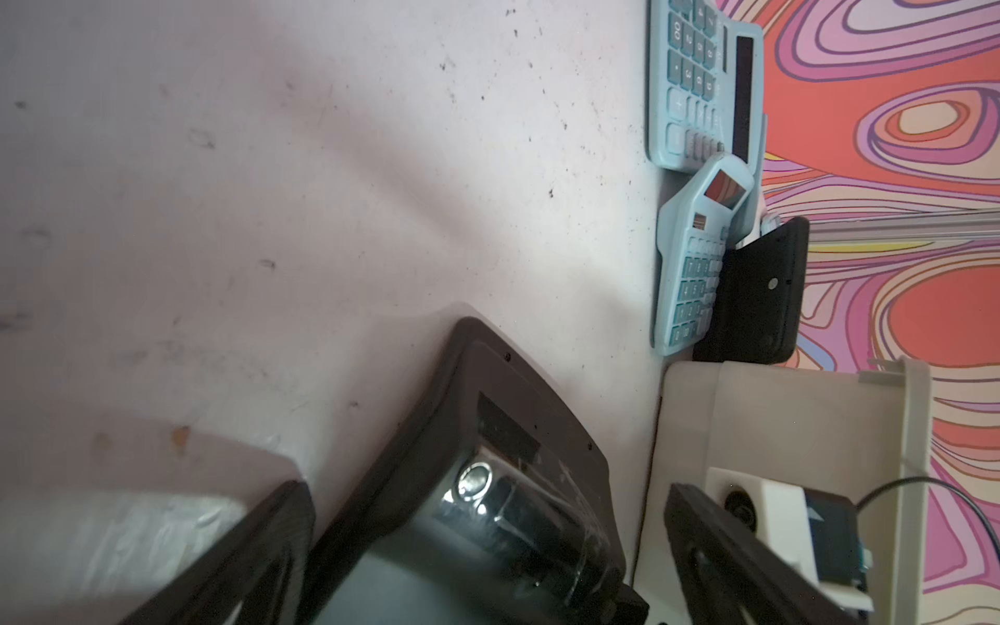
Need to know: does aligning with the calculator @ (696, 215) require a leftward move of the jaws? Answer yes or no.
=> No.
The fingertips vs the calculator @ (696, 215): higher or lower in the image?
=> Lower.
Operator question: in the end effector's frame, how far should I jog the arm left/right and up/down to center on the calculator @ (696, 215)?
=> Right by 14.2 cm and up by 2.9 cm.
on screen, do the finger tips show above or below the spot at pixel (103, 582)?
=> Above.
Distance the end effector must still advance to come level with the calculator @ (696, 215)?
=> 19.4 cm.
